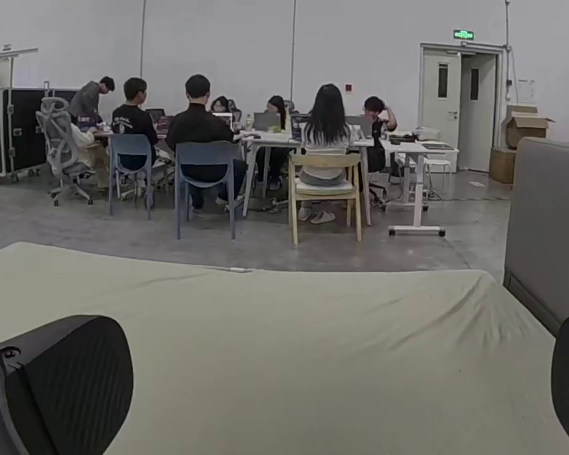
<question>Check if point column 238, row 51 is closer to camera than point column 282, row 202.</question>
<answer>Nope.</answer>
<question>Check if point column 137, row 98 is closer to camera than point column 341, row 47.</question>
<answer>Yep.</answer>
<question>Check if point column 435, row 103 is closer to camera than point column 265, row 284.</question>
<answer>Nope.</answer>
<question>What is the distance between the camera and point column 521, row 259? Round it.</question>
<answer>1.1 m.</answer>
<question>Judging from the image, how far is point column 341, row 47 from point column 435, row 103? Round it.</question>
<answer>1.8 m.</answer>
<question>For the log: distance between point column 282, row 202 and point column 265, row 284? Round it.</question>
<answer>2.8 m.</answer>
